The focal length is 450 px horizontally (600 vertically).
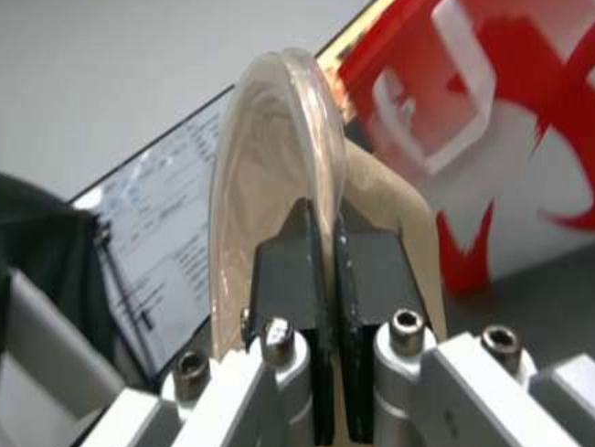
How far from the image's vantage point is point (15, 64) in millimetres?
2499

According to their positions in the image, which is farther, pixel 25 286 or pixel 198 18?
pixel 198 18

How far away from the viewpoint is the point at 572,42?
404mm

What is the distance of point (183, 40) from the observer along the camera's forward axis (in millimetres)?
3135

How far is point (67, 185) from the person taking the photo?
2.516 metres

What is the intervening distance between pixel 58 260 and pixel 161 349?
138.1 centimetres

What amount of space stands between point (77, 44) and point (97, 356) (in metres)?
2.096

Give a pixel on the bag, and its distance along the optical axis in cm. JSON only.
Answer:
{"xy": [568, 69], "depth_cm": 41.4}

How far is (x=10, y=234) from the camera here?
1.053 meters

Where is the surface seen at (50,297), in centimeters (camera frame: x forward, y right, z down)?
(116.3, -65.4, 14.7)

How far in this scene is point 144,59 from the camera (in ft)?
9.662

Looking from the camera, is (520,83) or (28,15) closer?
(520,83)

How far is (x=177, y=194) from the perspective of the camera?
9.154 ft

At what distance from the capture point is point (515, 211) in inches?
19.67

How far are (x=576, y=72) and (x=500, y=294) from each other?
214 mm

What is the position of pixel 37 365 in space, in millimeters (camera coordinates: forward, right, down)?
(1181, -699, 285)

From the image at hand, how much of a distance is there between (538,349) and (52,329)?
1028mm
